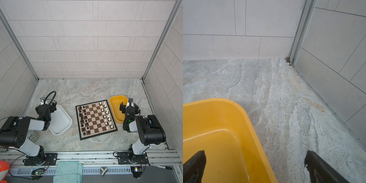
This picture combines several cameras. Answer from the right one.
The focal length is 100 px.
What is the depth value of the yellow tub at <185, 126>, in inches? Somewhere near 5 in.
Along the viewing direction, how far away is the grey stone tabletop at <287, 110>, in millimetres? I'd say 253 mm.
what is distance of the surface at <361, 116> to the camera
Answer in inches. 12 in, roughly.
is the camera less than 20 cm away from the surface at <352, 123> Nope
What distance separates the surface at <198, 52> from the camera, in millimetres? Somewhere near 357 mm.
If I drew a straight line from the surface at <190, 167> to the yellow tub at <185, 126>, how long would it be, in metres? Approximately 0.11 m.
